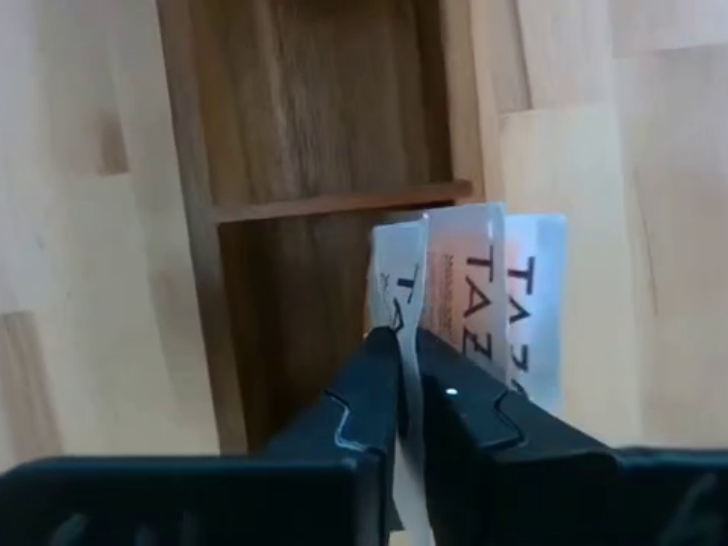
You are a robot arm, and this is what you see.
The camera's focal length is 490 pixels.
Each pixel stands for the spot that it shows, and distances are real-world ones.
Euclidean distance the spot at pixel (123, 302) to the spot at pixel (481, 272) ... 13.6 cm
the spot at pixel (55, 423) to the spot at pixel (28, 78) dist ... 12.5 cm
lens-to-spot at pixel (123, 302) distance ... 17.8 cm
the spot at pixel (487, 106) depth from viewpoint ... 17.5 cm
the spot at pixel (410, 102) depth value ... 16.8 cm
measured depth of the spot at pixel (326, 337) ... 18.0 cm
